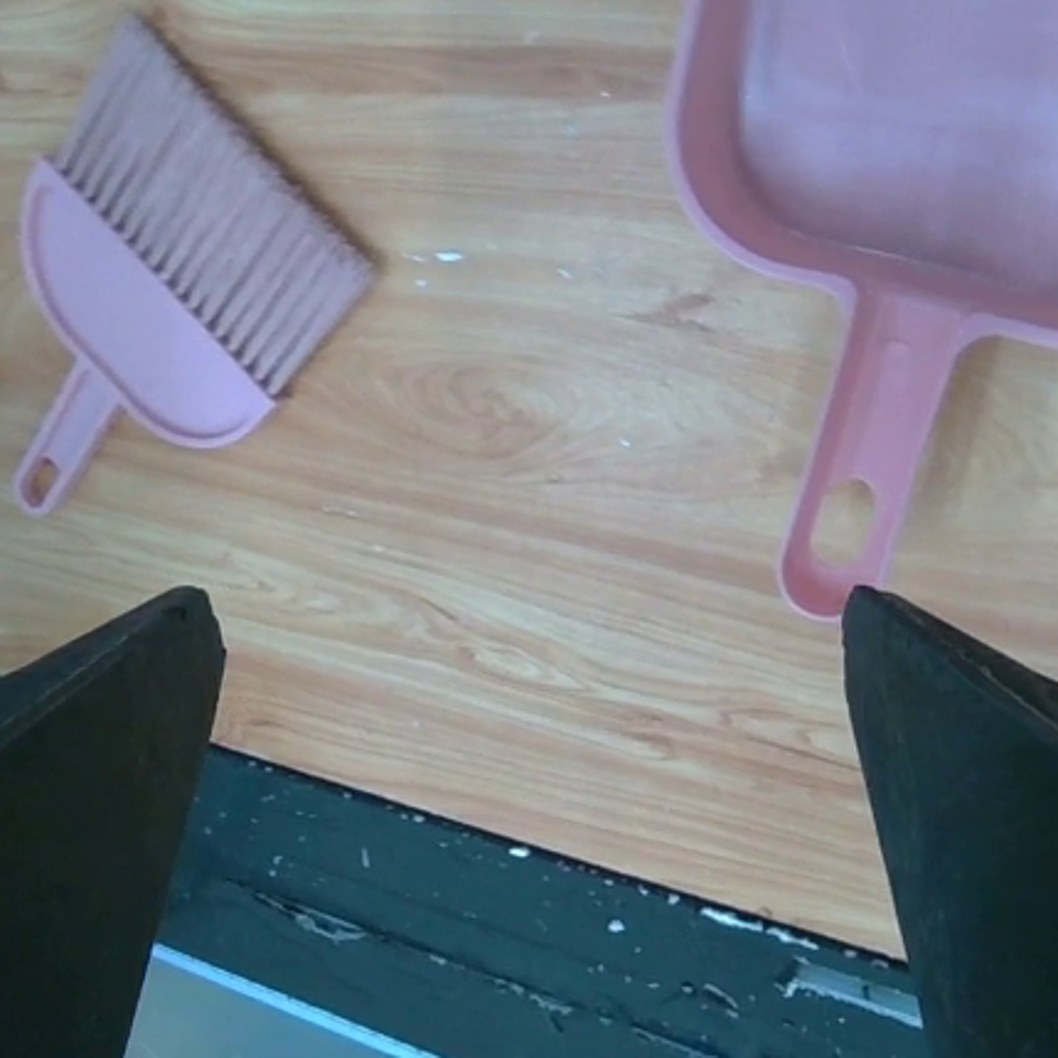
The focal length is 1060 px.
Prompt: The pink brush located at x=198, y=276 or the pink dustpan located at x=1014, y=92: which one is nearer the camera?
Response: The pink dustpan.

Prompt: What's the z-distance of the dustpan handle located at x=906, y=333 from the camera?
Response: 25.6 cm.

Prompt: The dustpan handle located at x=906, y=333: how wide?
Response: 2.4 cm.

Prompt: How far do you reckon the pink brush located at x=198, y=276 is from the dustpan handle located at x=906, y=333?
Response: 23.3 cm.

